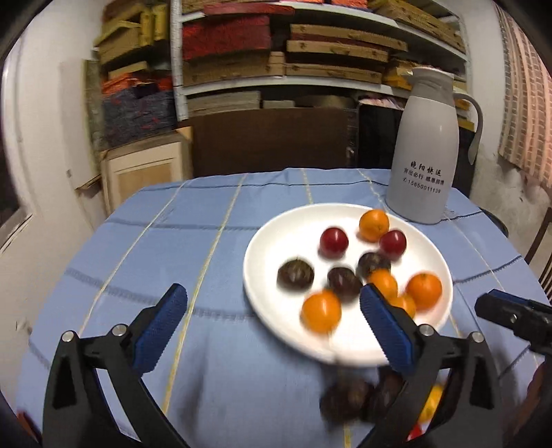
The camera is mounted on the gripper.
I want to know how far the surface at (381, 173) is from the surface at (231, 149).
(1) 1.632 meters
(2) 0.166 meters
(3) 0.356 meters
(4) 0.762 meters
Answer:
(4) 0.762 meters
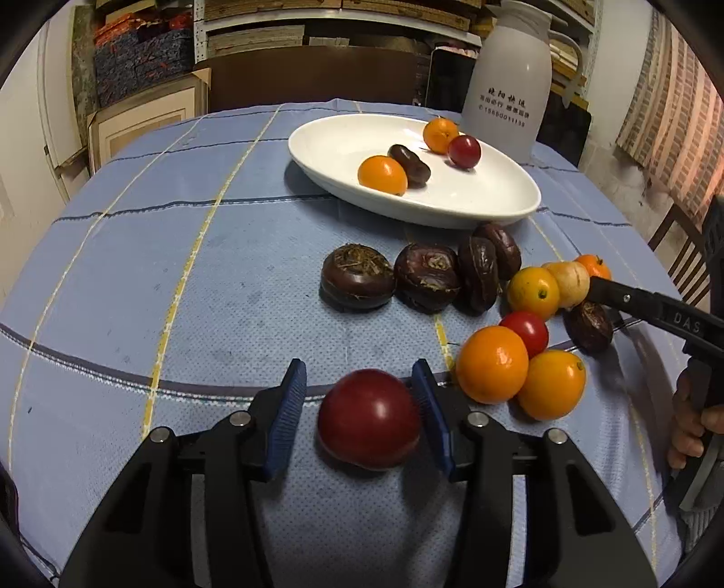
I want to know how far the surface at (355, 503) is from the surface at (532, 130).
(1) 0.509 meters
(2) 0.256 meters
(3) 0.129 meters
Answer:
(1) 0.509 meters
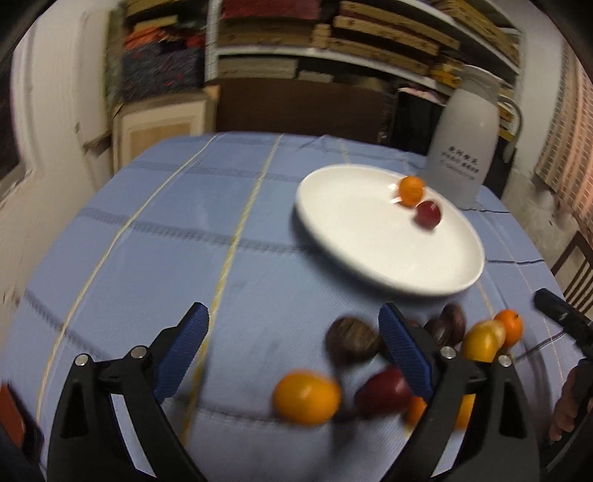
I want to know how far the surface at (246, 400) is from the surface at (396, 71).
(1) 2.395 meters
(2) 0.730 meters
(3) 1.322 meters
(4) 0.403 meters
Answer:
(3) 1.322 meters
